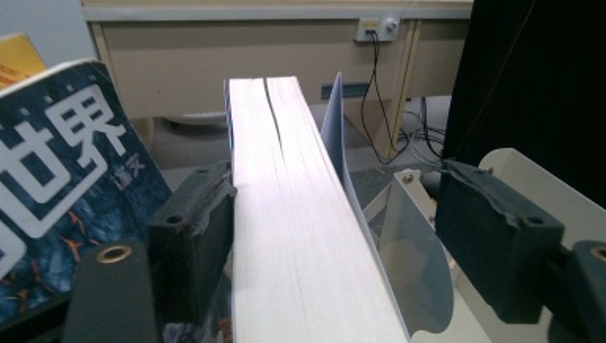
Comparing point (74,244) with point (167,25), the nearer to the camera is point (74,244).
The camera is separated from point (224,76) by 1.31 meters.
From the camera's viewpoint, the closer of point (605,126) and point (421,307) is point (421,307).
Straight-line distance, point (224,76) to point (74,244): 1.24 meters.
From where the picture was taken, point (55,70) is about 0.16 meters away.
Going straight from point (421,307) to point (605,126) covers 1.31 meters.
